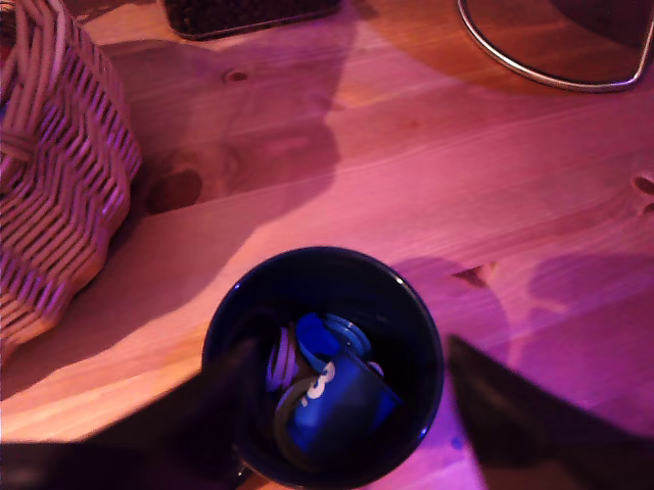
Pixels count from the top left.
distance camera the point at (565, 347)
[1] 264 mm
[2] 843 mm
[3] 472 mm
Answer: 1
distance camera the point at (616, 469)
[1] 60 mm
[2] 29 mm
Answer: 1
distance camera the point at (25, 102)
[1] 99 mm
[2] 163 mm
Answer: 2
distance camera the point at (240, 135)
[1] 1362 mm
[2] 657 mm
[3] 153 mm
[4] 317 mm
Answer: 4
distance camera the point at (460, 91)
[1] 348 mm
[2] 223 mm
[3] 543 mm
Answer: 1
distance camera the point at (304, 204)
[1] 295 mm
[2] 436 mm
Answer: 1
